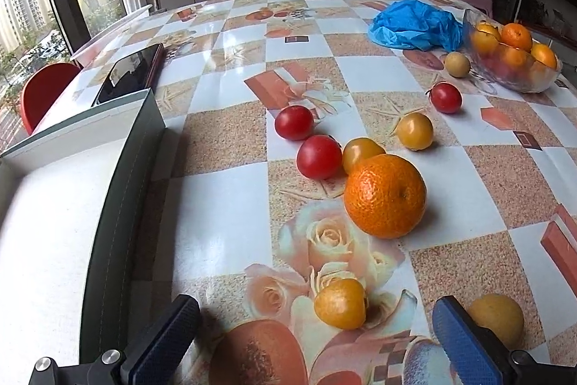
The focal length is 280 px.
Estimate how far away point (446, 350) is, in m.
0.092
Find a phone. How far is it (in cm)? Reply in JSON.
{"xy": [130, 74], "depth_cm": 23.4}
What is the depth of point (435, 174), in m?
0.153
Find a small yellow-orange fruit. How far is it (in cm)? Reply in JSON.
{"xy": [340, 304], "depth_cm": 10.1}
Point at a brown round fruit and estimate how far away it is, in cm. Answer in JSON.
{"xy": [496, 320], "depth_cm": 8.8}
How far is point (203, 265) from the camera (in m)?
0.126
